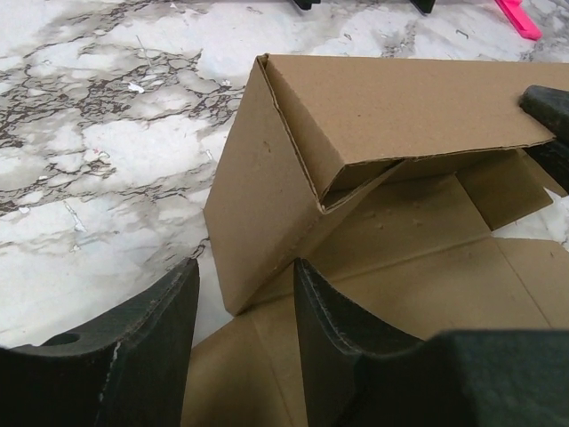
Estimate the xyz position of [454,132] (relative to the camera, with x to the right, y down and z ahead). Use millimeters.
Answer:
(49, -23, 115)

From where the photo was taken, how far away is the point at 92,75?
0.666ft

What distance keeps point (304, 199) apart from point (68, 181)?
12.2 cm

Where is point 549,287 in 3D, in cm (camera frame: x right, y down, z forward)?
(16.3, 4.6, 24.3)

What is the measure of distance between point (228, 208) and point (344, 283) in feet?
0.242

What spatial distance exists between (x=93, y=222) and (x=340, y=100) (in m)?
0.118

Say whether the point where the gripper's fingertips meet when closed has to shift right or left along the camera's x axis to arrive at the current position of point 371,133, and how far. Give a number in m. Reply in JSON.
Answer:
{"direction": "right", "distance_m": 0.038}

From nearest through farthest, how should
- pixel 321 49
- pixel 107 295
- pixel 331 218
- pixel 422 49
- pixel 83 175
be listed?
pixel 331 218, pixel 107 295, pixel 83 175, pixel 321 49, pixel 422 49

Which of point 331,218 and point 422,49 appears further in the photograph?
point 422,49

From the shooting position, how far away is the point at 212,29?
0.847 feet

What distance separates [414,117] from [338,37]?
22.4 centimetres

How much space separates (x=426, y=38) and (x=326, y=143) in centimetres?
32.4

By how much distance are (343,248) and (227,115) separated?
0.331ft

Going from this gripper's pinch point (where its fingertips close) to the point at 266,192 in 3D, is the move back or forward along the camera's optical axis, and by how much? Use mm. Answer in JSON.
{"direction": "back", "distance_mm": 26}

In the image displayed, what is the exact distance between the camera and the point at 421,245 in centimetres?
22.2

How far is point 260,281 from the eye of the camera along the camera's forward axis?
137 mm

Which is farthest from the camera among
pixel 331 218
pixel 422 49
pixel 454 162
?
pixel 422 49

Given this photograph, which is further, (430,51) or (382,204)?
(430,51)

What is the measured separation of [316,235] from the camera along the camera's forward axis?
12.1 cm

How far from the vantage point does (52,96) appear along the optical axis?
18.7 centimetres

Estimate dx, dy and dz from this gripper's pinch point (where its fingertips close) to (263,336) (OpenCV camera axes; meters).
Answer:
(0.006, 0.032, 0.014)

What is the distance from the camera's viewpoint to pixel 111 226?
0.540ft

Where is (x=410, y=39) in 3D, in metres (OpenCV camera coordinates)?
(0.112, -0.155, 0.348)

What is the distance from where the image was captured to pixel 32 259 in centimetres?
14.6

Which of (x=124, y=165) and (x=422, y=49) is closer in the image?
(x=124, y=165)

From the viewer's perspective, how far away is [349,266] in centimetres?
19.7

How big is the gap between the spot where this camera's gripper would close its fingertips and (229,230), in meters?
0.016
